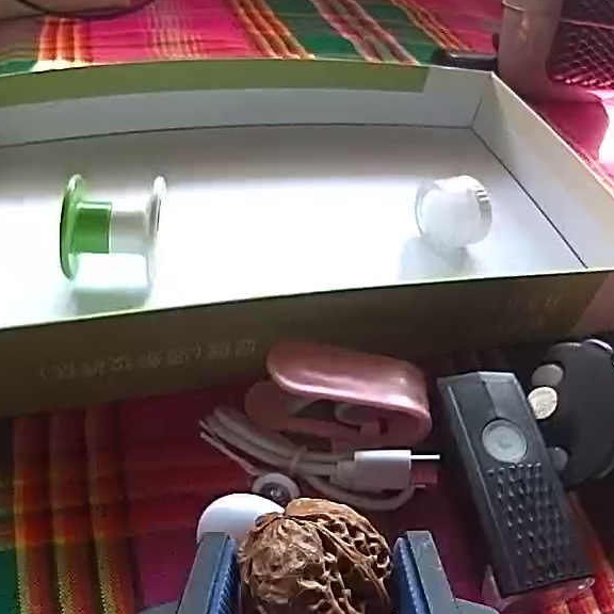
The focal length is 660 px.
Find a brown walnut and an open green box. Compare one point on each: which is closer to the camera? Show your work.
Brown walnut: at (314, 583), depth ≈ 10.2 cm
Open green box: at (267, 332), depth ≈ 17.7 cm
Depths: 10.2 < 17.7
Closer: brown walnut
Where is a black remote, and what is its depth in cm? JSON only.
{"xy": [512, 482], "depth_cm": 16.1}
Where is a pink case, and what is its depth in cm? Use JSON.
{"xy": [346, 391], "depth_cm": 16.9}
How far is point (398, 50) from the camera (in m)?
0.393
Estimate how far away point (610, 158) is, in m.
0.352
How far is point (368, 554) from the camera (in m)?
0.110
